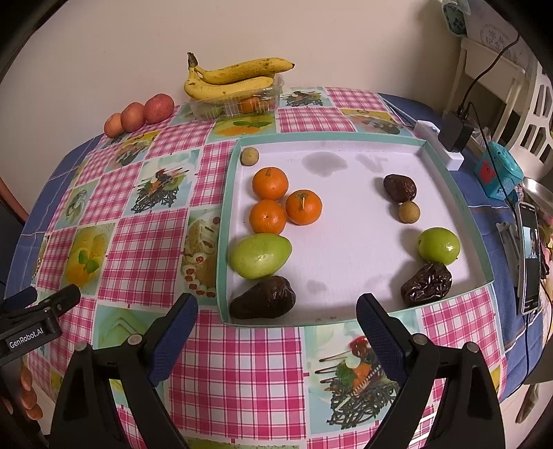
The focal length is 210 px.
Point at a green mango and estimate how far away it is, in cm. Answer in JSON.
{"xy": [259, 254], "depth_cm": 17.4}
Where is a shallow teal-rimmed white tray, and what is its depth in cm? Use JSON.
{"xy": [345, 137], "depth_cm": 26.4}
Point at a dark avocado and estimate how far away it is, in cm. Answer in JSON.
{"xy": [263, 297], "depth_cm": 16.0}
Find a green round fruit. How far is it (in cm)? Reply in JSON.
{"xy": [438, 246], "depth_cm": 16.3}
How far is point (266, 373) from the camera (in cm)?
15.3
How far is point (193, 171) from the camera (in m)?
0.288
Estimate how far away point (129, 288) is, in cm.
20.0
